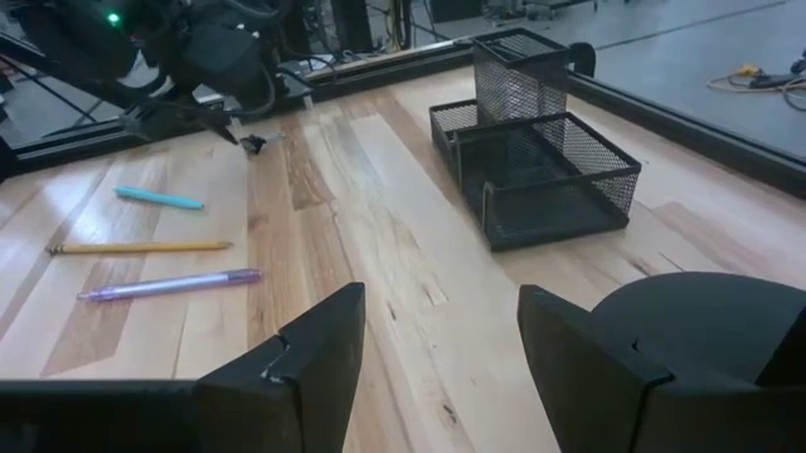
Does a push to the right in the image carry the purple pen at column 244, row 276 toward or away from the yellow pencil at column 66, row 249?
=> away from
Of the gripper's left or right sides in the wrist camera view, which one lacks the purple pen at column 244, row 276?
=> right
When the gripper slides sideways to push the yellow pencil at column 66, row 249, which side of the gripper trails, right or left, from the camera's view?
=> right
